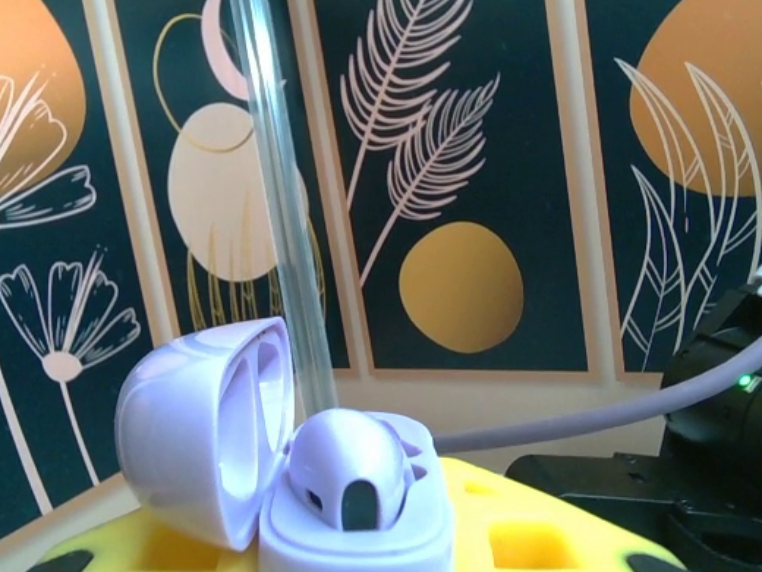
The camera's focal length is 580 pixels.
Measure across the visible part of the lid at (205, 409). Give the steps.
Actual span ≈ 2.5 cm
Edges: (205, 330), (205, 541)
Span in pixels = 541 - 330 = 211 px
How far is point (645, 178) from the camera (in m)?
0.646
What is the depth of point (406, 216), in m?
0.807
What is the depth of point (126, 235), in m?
0.667
